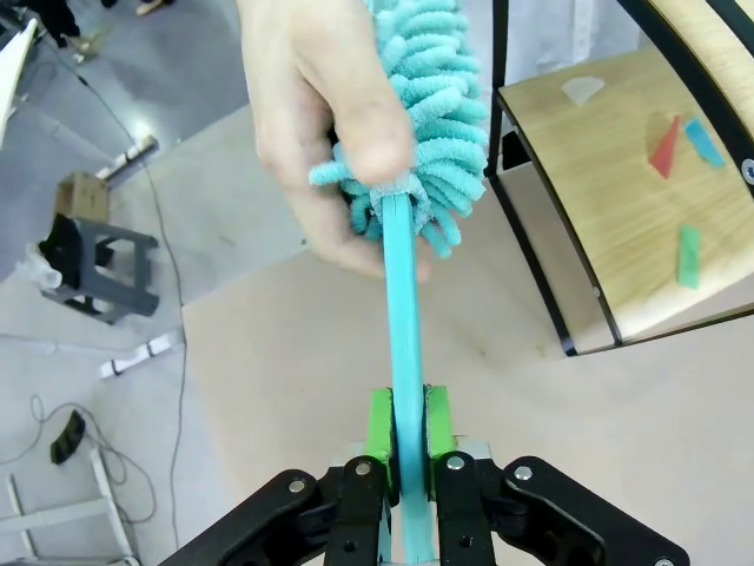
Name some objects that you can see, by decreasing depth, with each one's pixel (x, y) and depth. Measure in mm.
cardboard box: [80, 195]; 1580 mm
white plastic piece: [172, 340]; 1480 mm
gray plastic stool: [125, 300]; 1415 mm
white plastic piece: [112, 512]; 1380 mm
white plastic piece: [580, 91]; 274 mm
red plastic piece: [662, 158]; 252 mm
wooden shelf: [626, 218]; 251 mm
blue plastic piece: [702, 142]; 246 mm
green plastic piece: [689, 237]; 238 mm
blue plastic piece: [404, 329]; 133 mm
green plastic piece: [379, 446]; 119 mm
green plastic piece: [441, 439]; 118 mm

